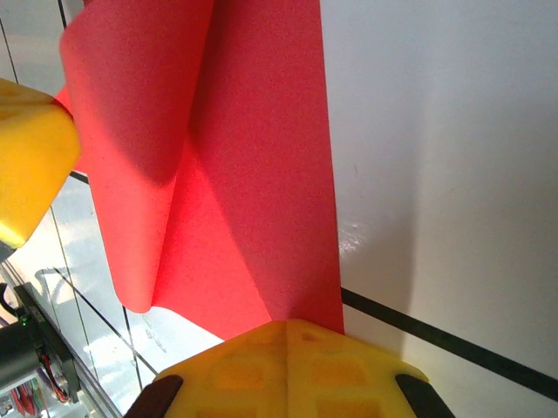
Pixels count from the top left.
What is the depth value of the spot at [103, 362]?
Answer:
~26.5 centimeters.
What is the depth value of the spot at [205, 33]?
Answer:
~7.4 centimeters.
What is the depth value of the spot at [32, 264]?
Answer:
~36.5 centimeters.
